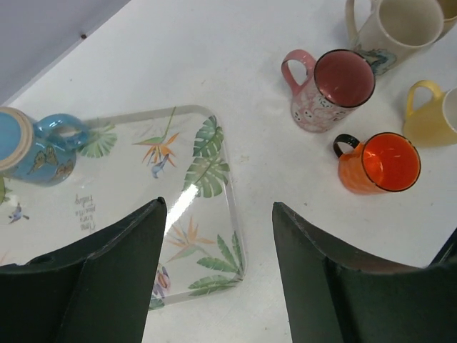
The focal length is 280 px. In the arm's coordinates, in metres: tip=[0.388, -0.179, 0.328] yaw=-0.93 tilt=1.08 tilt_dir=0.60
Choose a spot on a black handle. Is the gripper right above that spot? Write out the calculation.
Black handle: pixel (346, 138)
Spot straight below the gripper: (214, 221)
Gap right in the picture: about 0.194 m
Gap up in the picture: about 0.120 m
Picture right, in the arm's axes = (cos(yaw), sin(yaw)) = (cos(-0.93), sin(-0.93)) = (0.598, -0.802)
Picture up, in the arm's axes = (-sin(yaw), cos(yaw)) = (0.802, 0.598)
Move = gap right * picture right + gap up * picture up = 0.194 * (0.598, -0.802) + 0.120 * (0.802, 0.598) = (0.212, -0.084) m
Goal = tip + move = (0.388, -0.179) + (0.212, -0.084) = (0.600, -0.263) m
Length of the move = sqrt(0.212^2 + (-0.084)^2) = 0.228 m
Lined up (within 0.02 m)? 0.228 >= 0.02, so no
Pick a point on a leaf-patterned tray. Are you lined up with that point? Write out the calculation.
Leaf-patterned tray: pixel (138, 157)
Spot straight below the gripper: (214, 221)
Gap right in the picture: about -0.124 m
Gap up in the picture: about 0.101 m
Picture right, in the arm's axes = (cos(yaw), sin(yaw)) = (cos(-0.93), sin(-0.93)) = (0.598, -0.802)
Picture up, in the arm's axes = (-sin(yaw), cos(yaw)) = (0.802, 0.598)
Move = gap right * picture right + gap up * picture up = -0.124 * (0.598, -0.802) + 0.101 * (0.802, 0.598) = (0.007, 0.160) m
Goal = tip + move = (0.388, -0.179) + (0.007, 0.160) = (0.395, -0.019) m
Length of the move = sqrt(0.007^2 + 0.160^2) = 0.160 m
Lined up (within 0.02 m)? 0.160 >= 0.02, so no
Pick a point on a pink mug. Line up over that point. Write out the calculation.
Pink mug: pixel (338, 85)
Spot straight below the gripper: (214, 221)
Gap right in the picture: about 0.195 m
Gap up in the picture: about 0.213 m
Picture right, in the arm's axes = (cos(yaw), sin(yaw)) = (cos(-0.93), sin(-0.93)) = (0.598, -0.802)
Picture up, in the arm's axes = (-sin(yaw), cos(yaw)) = (0.802, 0.598)
Move = gap right * picture right + gap up * picture up = 0.195 * (0.598, -0.802) + 0.213 * (0.802, 0.598) = (0.287, -0.029) m
Goal = tip + move = (0.388, -0.179) + (0.287, -0.029) = (0.675, -0.208) m
Length of the move = sqrt(0.287^2 + (-0.029)^2) = 0.288 m
Already lined up (within 0.02 m)? 0.288 >= 0.02, so no
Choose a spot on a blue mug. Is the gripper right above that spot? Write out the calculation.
Blue mug: pixel (38, 156)
Spot straight below the gripper: (214, 221)
Gap right in the picture: about -0.229 m
Gap up in the picture: about 0.078 m
Picture right, in the arm's axes = (cos(yaw), sin(yaw)) = (cos(-0.93), sin(-0.93)) = (0.598, -0.802)
Picture up, in the arm's axes = (-sin(yaw), cos(yaw)) = (0.802, 0.598)
Move = gap right * picture right + gap up * picture up = -0.229 * (0.598, -0.802) + 0.078 * (0.802, 0.598) = (-0.074, 0.230) m
Goal = tip + move = (0.388, -0.179) + (-0.074, 0.230) = (0.314, 0.051) m
Length of the move = sqrt((-0.074)^2 + 0.230^2) = 0.242 m
Lined up (within 0.02 m)? 0.242 >= 0.02, so no
